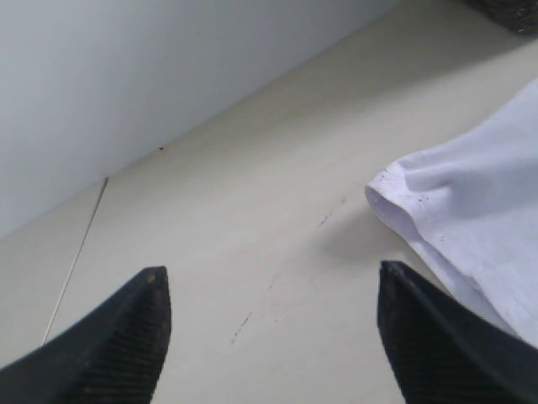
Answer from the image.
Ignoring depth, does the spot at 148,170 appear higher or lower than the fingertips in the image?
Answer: higher
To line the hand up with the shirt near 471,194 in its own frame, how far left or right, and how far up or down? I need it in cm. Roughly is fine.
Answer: right: 15cm and down: 5cm
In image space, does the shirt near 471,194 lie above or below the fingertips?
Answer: above
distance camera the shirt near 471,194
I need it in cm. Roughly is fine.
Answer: 31cm
